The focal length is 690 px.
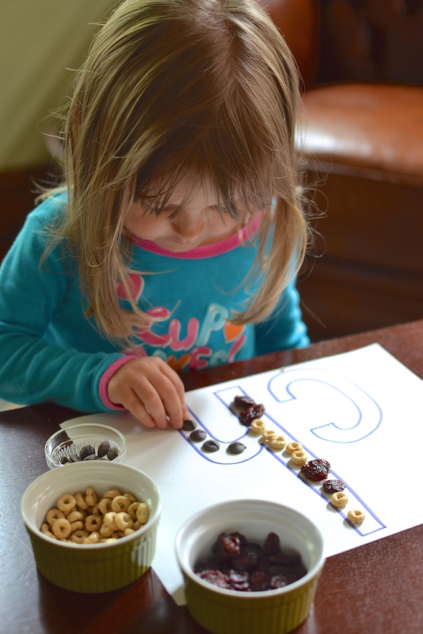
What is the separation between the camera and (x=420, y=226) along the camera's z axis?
1.49 m

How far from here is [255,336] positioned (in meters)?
1.14

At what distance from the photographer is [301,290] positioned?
66.4 inches

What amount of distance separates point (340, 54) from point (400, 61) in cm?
16

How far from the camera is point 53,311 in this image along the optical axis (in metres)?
0.91

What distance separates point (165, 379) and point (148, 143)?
0.25m

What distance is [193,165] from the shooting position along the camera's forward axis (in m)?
0.67

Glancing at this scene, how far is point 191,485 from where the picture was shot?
666 mm

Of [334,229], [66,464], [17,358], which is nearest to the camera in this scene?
[66,464]

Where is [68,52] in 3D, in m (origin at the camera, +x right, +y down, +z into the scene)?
(-0.44, -0.82, 2.13)

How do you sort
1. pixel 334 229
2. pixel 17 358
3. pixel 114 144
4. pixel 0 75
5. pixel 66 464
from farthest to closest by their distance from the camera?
pixel 0 75, pixel 334 229, pixel 17 358, pixel 114 144, pixel 66 464

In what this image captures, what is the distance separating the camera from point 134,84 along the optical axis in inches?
26.4

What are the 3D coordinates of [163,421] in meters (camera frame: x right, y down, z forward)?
(-0.05, 0.11, 0.74)

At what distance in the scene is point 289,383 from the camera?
2.77 feet

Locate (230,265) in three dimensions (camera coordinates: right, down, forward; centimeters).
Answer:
(3, -8, 100)

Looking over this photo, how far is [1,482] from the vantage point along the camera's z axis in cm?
66

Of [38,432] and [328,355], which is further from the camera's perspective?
[328,355]

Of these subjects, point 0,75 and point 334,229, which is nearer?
point 334,229

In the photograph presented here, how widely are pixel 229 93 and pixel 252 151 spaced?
63mm

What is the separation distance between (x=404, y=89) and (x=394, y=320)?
0.63m

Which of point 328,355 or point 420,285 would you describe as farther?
point 420,285

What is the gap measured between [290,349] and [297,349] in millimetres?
98

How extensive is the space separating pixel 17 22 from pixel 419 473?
1.86m
